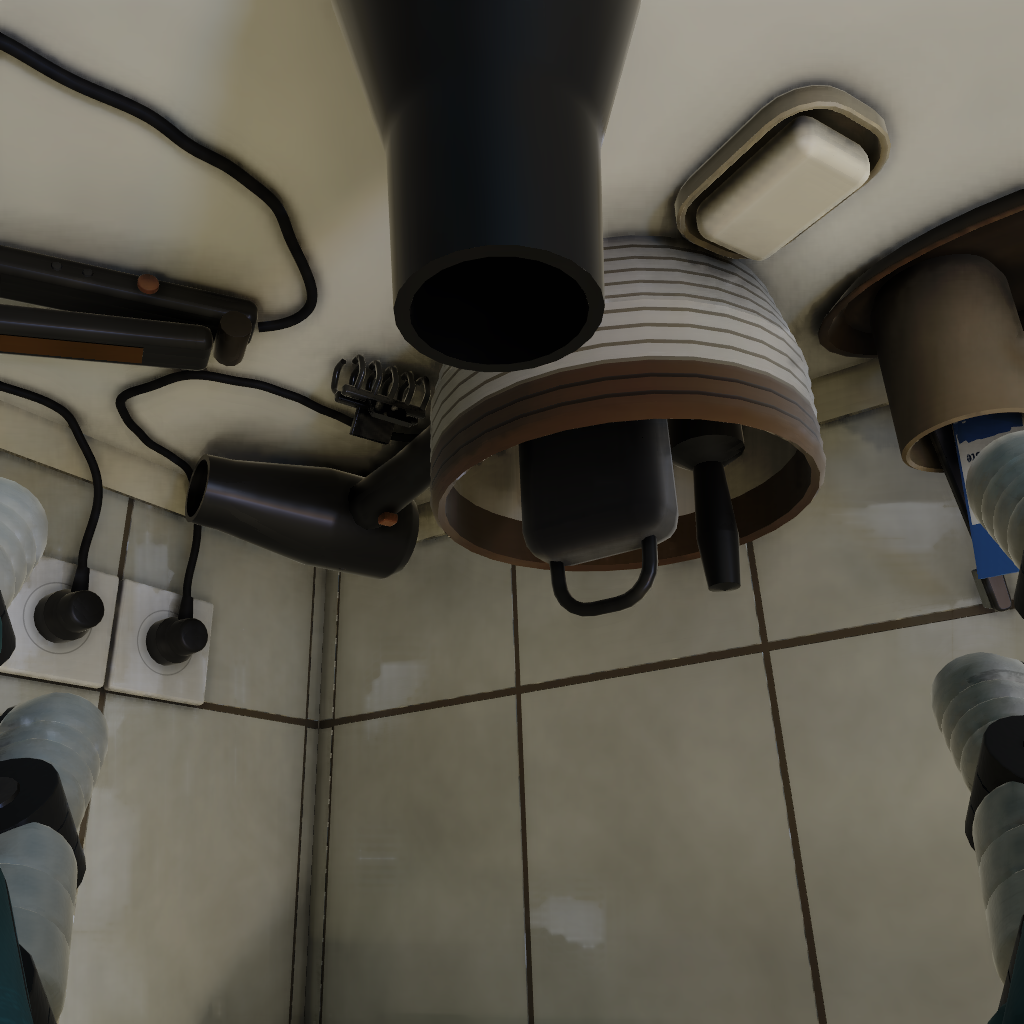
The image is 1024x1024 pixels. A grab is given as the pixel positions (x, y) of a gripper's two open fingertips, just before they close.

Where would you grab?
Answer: [[760, 92], [897, 159]]

